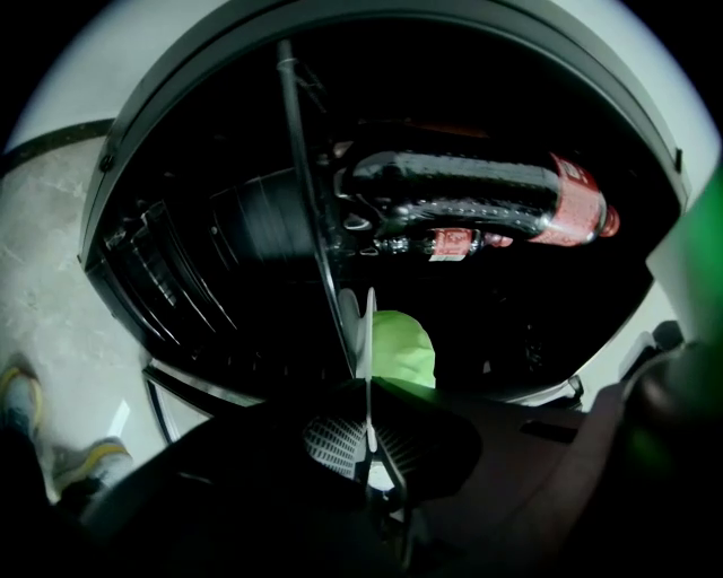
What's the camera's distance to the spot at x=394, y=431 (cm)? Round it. The spot at x=394, y=431 sits about 8 cm away.
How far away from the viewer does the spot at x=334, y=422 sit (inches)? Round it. Somewhere near 3 in.
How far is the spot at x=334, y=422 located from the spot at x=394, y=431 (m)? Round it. That's roughly 0.03 m.
